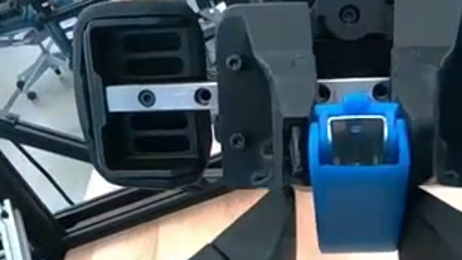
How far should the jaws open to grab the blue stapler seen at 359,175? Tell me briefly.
18 millimetres or so.
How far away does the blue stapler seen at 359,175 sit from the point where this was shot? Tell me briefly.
88 millimetres or so.
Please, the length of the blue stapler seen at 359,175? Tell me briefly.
close to 32 millimetres
